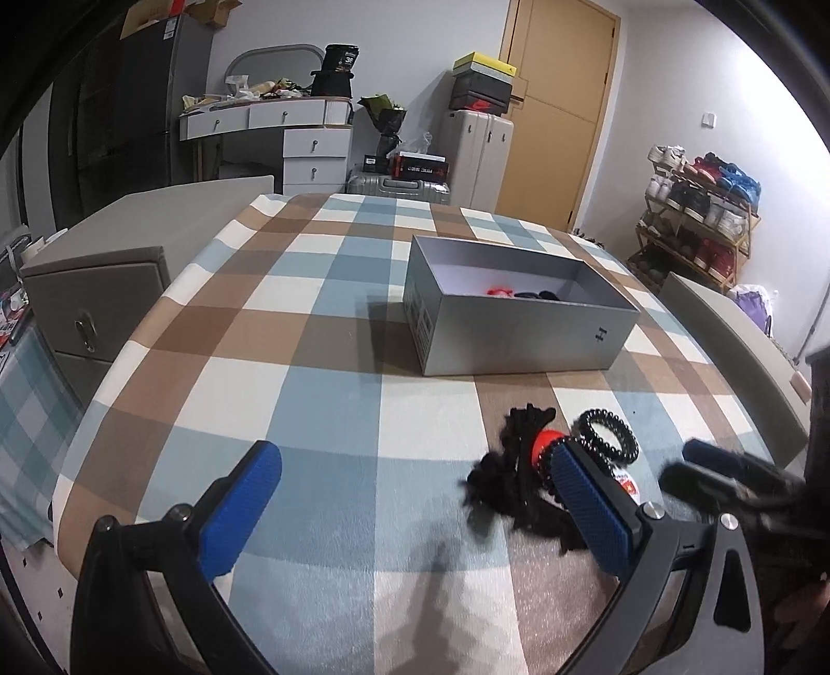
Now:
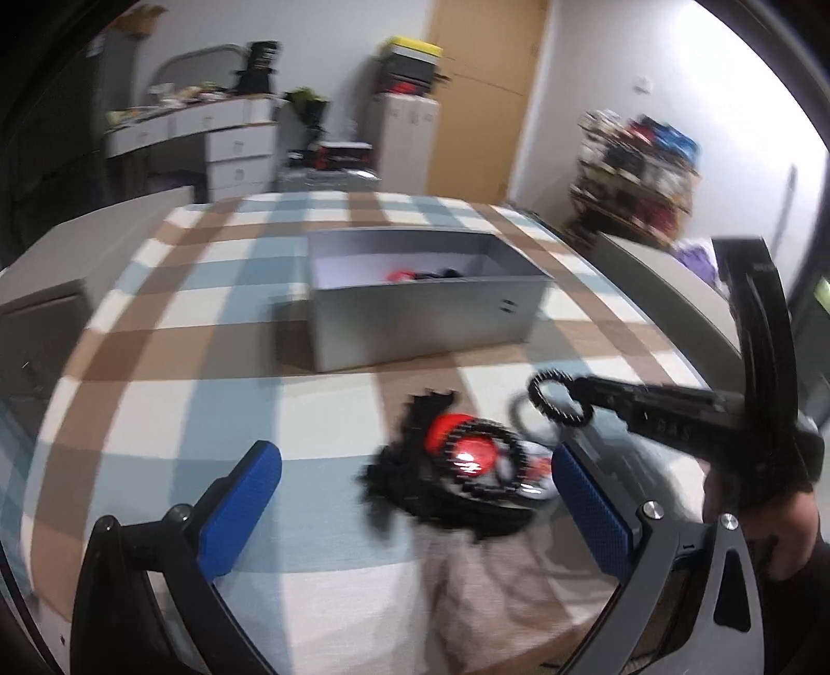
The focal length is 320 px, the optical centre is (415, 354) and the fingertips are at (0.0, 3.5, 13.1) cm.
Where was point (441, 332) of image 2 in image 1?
[538, 351]
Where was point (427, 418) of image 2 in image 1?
[528, 431]
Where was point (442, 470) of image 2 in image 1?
[540, 482]
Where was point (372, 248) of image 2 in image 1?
[475, 261]
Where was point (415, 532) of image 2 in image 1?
[510, 539]
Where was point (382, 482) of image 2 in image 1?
[482, 488]
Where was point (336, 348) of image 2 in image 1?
[443, 354]
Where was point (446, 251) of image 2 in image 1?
[540, 273]
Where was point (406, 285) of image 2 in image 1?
[520, 301]
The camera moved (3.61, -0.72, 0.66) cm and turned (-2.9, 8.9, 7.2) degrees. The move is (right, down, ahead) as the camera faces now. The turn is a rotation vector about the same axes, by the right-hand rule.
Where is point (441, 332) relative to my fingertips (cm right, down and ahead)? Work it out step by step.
Same point in image 1: (538, 351)
Lens distortion: too large to triangulate
Depth ≈ 22.5 cm
Right of the camera = (x - centre x) * depth / focal length = (441 - 415) * 22.5 / 320 = 1.8 cm
Down from the camera = (y - centre y) * depth / focal length = (332 - 354) * 22.5 / 320 = -1.5 cm
From the fingertips = (right, down, depth) - fingertips = (1.8, -1.5, 22.5) - (0.0, 3.5, 13.1) = (1.8, -5.0, 9.4) cm
Between the fingers? no
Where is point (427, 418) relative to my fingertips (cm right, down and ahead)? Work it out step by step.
Same point in image 1: (528, 431)
Lens distortion: too large to triangulate
Depth ≈ 18.0 cm
Right of the camera = (x - centre x) * depth / focal length = (427 - 415) * 18.0 / 320 = 0.7 cm
Down from the camera = (y - centre y) * depth / focal length = (418 - 354) * 18.0 / 320 = 3.6 cm
From the fingertips = (right, down, depth) - fingertips = (0.7, 3.6, 18.0) - (0.0, 3.5, 13.1) = (0.7, 0.1, 4.9) cm
Between the fingers? no
